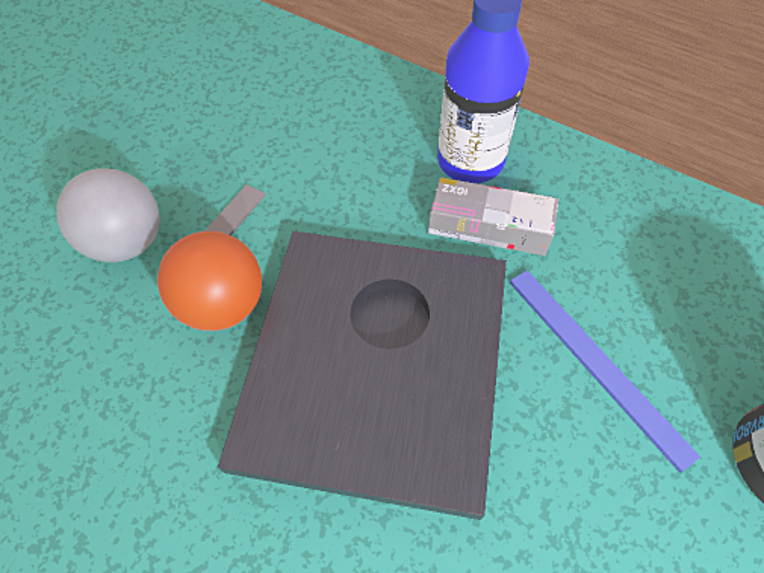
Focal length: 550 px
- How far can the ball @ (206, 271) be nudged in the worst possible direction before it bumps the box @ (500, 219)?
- 13.0 centimetres
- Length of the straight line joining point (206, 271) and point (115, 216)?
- 8.8 centimetres
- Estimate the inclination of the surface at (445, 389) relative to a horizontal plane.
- 0°
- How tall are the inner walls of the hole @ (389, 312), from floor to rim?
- 1.4 centimetres
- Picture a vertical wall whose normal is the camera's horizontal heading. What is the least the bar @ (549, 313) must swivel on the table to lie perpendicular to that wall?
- 31°
